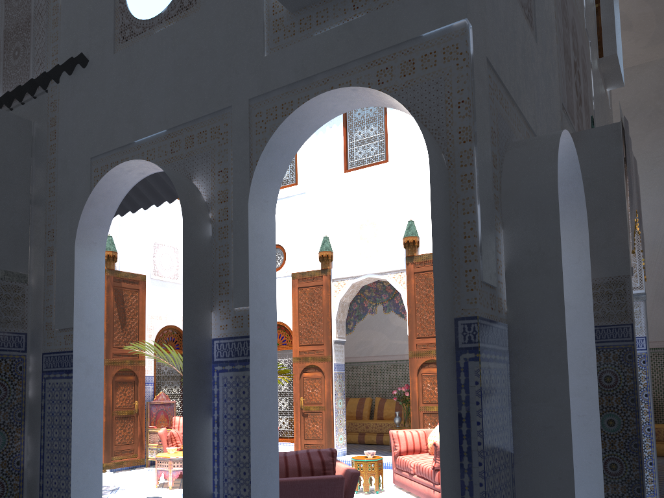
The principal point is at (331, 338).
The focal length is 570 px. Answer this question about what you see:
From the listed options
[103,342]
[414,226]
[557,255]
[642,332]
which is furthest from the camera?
[414,226]

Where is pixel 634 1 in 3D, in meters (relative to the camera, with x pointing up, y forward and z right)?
(3.82, 6.43, 3.43)

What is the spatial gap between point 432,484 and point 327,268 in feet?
11.5

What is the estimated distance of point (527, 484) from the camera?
5.94 ft

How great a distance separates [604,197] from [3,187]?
10.2 feet

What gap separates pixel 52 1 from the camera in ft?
9.49

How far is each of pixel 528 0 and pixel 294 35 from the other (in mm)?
1186

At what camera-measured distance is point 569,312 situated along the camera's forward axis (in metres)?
2.38

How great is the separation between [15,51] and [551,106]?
9.25 ft

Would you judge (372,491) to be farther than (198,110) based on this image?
Yes

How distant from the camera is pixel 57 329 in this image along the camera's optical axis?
8.85 ft

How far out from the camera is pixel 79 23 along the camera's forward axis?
274cm

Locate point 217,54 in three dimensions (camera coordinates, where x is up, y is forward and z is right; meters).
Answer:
(1.11, 2.23, -0.45)

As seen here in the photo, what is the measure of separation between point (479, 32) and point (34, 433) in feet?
8.47

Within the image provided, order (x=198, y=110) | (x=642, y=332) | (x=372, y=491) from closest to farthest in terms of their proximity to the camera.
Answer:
(x=198, y=110)
(x=642, y=332)
(x=372, y=491)

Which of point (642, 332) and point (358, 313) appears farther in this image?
point (358, 313)

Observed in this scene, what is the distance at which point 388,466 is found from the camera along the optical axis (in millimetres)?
6813

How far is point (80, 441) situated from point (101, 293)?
0.64m

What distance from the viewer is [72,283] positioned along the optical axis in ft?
8.68

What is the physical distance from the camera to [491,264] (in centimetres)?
174

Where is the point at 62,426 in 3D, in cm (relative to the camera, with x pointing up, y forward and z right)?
(-41, 263, -125)

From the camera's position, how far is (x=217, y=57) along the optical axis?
2227 millimetres
